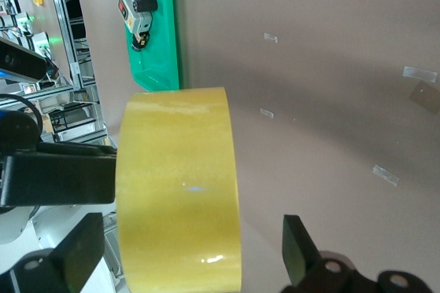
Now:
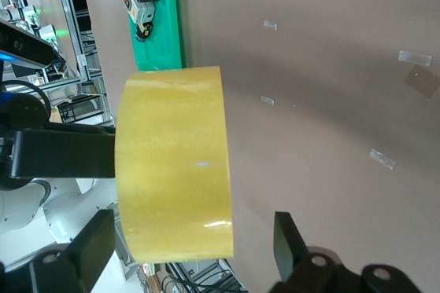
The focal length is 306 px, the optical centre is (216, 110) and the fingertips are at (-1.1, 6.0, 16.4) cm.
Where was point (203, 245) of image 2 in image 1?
[209, 280]
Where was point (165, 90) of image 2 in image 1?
[169, 115]
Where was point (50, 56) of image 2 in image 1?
[43, 69]
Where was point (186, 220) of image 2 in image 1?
[191, 256]
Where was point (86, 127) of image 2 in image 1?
[81, 148]
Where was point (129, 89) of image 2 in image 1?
[131, 114]
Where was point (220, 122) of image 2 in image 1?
[228, 151]
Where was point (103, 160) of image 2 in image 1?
[100, 185]
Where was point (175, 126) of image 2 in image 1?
[180, 154]
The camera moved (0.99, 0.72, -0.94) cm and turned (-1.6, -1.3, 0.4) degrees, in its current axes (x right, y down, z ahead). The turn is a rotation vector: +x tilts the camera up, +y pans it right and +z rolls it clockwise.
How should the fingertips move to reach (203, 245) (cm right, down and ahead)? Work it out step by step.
In image 1: (209, 280)
Lens distortion: small
Corrected for the turn = (209, 280) rotated by (1.6, 1.3, -0.4) degrees = (217, 269)
Parallax in y = 269 − 245 = 24 px
Pixels from centre = 269 − 110 = 159 px
Depth = (focal length × move down − pixels from centre × move ahead) ÷ parallax = (306 × 0.72 − 159 × (-0.94)) ÷ 24 = (220.32 − (-149.46)) ÷ 24 = 369.78 ÷ 24 = 15.4 cm
Right of the camera = (x − centre x) × depth ÷ focal length = (203 − 216) × 15.4 ÷ 306 = -0.7 cm
Down from the camera = (y − centre y) × depth ÷ focal length = (245 − 110) × 15.4 ÷ 306 = 6.8 cm
From the fingertips = (right, down, depth) − fingertips = (-0.7, 6.8, 15.4) − (-1.1, 6.0, 16.4) = (0.4, 0.8, -1.0) cm
If I closed now, would that point be between the fingertips? yes
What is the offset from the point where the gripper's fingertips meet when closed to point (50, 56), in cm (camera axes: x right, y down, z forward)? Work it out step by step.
In image 1: (43, 69)
Lens distortion: small
Corrected for the turn = (43, 69) rotated by (1.6, 1.3, -0.4) degrees = (51, 62)
Parallax in y = 62 − 56 = 6 px, too small to triangulate
Depth by eye ≈ 25.7 cm
Right of the camera ≈ -14.1 cm
Down from the camera ≈ -4.6 cm
From the fingertips = (right, down, depth) − fingertips = (-14.1, -4.6, 25.7) − (-1.1, 6.0, 16.4) = (-13.0, -10.6, 9.3) cm
If I closed now, would that point be between the fingertips? no
